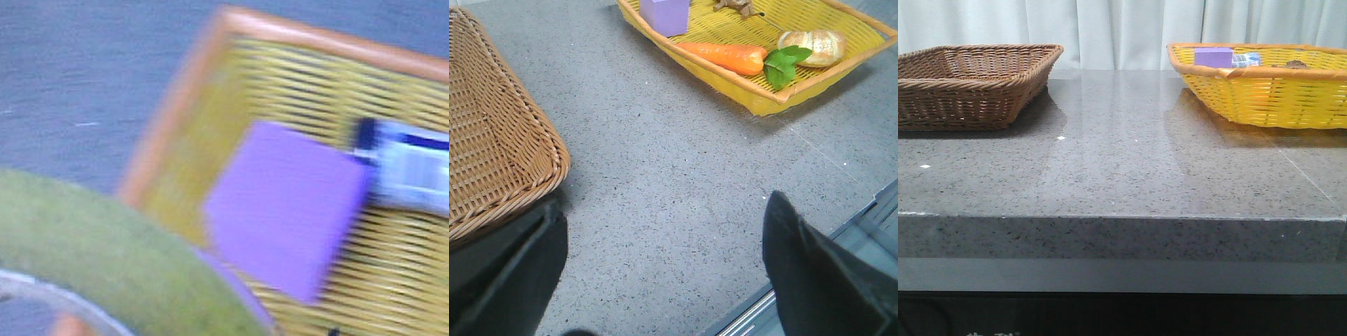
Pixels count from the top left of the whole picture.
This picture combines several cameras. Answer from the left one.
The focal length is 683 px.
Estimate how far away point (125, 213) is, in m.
0.10
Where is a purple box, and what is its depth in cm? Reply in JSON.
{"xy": [281, 203], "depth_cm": 32.8}
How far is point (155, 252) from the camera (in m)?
0.10
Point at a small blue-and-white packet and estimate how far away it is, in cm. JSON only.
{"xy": [434, 171], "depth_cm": 36.2}
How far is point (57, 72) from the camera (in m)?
0.45
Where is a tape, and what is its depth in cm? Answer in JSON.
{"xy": [81, 266], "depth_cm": 9.9}
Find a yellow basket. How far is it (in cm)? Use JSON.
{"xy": [206, 88], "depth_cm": 36.0}
